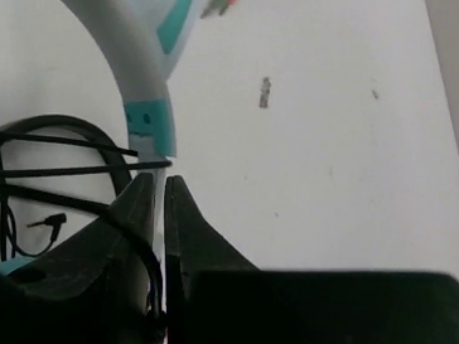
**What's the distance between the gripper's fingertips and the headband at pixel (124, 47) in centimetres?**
About 6.2 centimetres.

